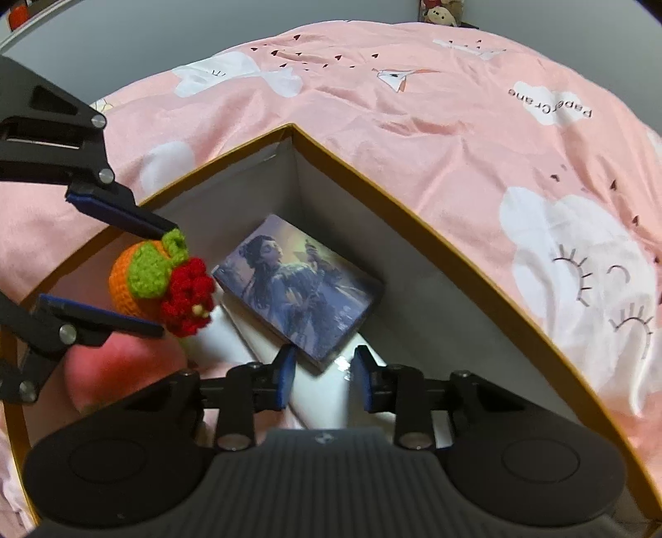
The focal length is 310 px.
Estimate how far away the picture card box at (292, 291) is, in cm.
18.2
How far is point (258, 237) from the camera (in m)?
0.192
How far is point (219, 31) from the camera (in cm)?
94.6
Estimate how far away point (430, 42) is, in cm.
51.6
